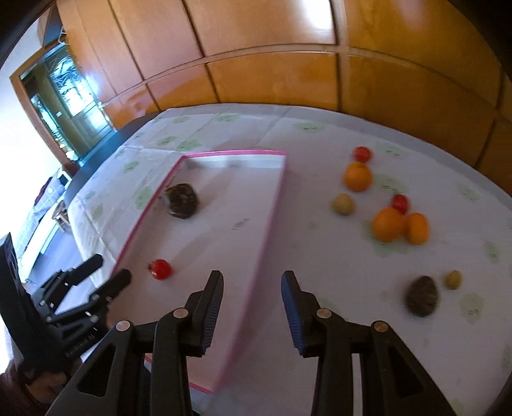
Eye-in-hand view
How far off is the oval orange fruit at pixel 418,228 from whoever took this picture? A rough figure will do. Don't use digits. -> seventeen centimetres
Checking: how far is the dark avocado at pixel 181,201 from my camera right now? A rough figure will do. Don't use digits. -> twenty-five centimetres
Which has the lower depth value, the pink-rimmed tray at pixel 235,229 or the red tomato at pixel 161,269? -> the red tomato
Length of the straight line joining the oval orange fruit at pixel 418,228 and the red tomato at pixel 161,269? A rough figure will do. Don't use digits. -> thirty centimetres
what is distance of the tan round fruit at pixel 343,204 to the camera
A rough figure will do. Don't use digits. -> twenty-two centimetres
